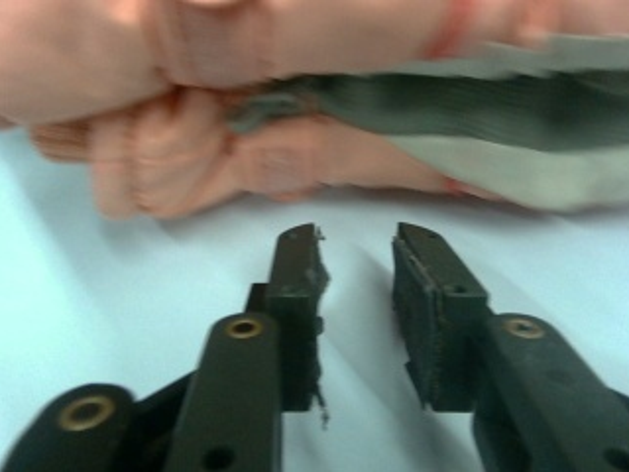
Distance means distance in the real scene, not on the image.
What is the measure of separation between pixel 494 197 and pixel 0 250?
0.525 ft

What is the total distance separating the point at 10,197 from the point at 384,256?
13.5 centimetres

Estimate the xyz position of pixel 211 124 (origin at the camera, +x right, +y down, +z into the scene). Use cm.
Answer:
(-2.8, -3.0, 11.5)

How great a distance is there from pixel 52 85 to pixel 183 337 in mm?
71

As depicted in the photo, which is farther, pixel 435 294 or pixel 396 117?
pixel 396 117

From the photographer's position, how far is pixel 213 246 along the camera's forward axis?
13.6 centimetres

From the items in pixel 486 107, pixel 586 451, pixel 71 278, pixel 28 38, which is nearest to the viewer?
pixel 586 451

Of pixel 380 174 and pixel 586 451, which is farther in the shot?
pixel 380 174

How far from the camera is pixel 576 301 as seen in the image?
4.46 inches

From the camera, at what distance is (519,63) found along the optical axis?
3.82 inches

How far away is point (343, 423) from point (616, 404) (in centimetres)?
6.7

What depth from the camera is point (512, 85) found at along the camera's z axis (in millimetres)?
108

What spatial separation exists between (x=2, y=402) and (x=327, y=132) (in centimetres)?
11.7

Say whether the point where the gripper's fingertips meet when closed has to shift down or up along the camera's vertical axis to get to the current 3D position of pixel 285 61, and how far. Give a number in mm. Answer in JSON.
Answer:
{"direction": "up", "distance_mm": 45}

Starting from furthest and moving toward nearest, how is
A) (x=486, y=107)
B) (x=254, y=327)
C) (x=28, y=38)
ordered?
(x=486, y=107), (x=28, y=38), (x=254, y=327)

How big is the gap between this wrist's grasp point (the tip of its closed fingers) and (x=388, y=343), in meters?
0.03

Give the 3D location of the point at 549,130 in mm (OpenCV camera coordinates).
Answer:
(61, -27, 110)

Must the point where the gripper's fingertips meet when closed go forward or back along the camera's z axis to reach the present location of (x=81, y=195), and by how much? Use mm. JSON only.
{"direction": "forward", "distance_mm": 40}

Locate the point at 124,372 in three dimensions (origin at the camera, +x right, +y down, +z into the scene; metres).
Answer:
(-0.053, 0.038, 0.119)

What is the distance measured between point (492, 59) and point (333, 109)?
4.0 cm

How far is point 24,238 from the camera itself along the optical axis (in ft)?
0.48

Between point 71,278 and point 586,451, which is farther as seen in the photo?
point 71,278

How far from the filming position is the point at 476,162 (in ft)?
0.37

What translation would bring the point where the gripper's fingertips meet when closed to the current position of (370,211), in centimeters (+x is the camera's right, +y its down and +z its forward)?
(0.8, -1.4, 2.3)

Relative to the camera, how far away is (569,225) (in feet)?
0.41

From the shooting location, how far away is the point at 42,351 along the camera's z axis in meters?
0.12

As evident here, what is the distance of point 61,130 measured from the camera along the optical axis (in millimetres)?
114
